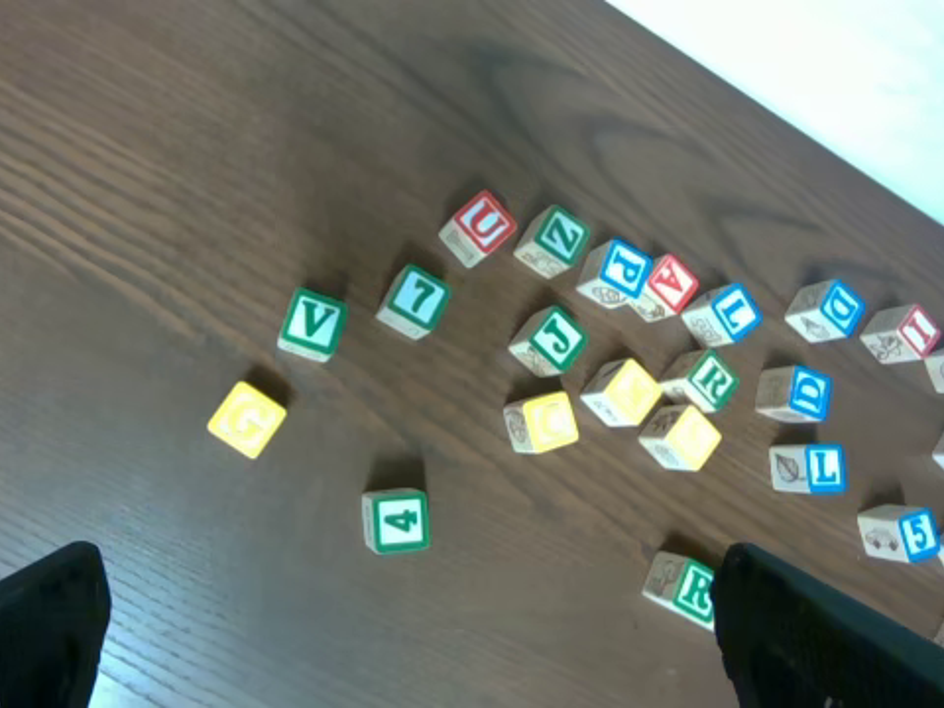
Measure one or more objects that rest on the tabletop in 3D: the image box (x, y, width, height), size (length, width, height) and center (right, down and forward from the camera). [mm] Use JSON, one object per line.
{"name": "green letter block", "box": [362, 488, 69, 67], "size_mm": [33, 32, 31], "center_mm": [-44, 92, 355]}
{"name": "green letter block", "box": [376, 266, 74, 74], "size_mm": [34, 31, 31], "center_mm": [-37, -28, 375]}
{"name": "yellow letter block", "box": [503, 391, 75, 63], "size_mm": [33, 31, 31], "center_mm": [39, 42, 392]}
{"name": "green letter block", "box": [509, 307, 79, 71], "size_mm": [35, 35, 31], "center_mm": [44, -7, 401]}
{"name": "yellow letter block", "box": [580, 358, 83, 69], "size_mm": [35, 34, 31], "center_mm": [90, 25, 413]}
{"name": "green letter block", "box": [515, 206, 75, 73], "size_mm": [35, 34, 30], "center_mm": [47, -69, 411]}
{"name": "yellow letter block", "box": [639, 405, 83, 67], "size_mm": [35, 34, 31], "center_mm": [128, 54, 423]}
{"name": "green letter block", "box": [661, 350, 78, 63], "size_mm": [36, 33, 31], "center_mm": [144, 19, 434]}

